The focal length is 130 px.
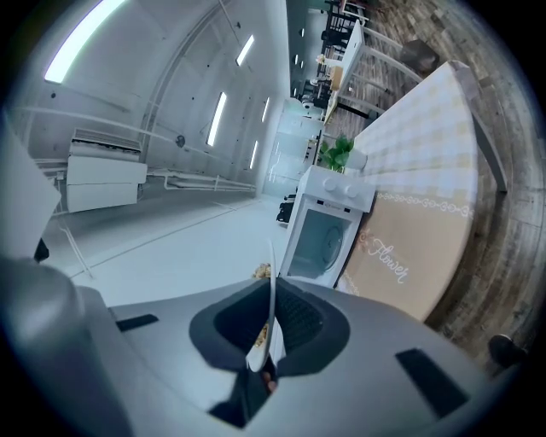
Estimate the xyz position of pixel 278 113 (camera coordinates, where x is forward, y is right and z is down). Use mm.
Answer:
(4369, 248, -4195)

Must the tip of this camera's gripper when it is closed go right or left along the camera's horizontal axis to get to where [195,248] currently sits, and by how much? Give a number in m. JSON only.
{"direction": "left", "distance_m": 0.699}

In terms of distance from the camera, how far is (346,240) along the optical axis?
0.434m

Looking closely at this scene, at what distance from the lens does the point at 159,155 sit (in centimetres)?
180.9

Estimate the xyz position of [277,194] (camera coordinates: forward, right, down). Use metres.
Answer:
(5.179, 0.215, -0.934)

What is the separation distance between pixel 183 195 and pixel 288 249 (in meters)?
2.937

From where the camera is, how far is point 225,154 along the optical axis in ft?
12.552

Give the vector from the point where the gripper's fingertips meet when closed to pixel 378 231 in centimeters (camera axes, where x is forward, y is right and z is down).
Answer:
(22.4, 33.3, -0.8)

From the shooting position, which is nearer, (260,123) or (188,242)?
(188,242)

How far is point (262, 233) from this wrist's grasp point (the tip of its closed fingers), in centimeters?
177.3

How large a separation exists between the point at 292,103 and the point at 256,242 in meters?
5.704

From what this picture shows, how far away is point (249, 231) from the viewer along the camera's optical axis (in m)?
1.807

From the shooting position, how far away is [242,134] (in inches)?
165.88

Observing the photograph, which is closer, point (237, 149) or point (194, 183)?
point (194, 183)

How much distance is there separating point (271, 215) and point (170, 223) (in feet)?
7.014

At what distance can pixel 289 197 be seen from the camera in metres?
5.166

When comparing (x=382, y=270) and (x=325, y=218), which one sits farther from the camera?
(x=325, y=218)

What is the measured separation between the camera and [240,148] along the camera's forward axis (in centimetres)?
433.3

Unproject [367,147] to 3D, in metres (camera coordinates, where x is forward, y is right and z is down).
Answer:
(0.463, 0.428, -0.316)

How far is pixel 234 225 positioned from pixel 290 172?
3847mm

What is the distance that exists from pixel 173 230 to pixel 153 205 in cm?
105.0

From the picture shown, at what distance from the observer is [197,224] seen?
1.568 m

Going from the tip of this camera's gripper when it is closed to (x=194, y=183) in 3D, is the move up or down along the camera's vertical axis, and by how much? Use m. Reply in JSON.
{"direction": "up", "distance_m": 0.678}

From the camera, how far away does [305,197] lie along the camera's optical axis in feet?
1.389

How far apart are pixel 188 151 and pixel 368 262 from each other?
11.583ft

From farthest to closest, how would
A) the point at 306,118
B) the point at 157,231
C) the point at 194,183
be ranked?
the point at 306,118 > the point at 194,183 > the point at 157,231

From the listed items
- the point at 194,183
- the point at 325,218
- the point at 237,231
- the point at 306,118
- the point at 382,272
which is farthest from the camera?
the point at 306,118
